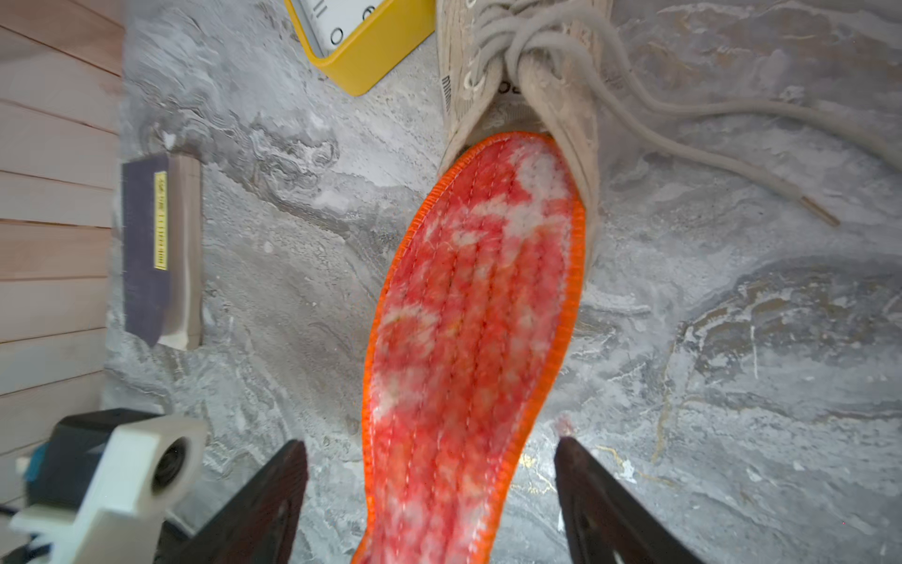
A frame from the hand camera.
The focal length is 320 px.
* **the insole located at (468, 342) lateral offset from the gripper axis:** right by 1.2 cm
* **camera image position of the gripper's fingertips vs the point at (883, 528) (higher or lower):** higher
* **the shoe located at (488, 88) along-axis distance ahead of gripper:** 8.7 cm
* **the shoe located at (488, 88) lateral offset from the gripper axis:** right by 2.2 cm
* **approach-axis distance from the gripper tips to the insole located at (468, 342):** 2.8 cm
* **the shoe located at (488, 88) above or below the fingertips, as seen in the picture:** above
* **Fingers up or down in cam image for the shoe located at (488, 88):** up
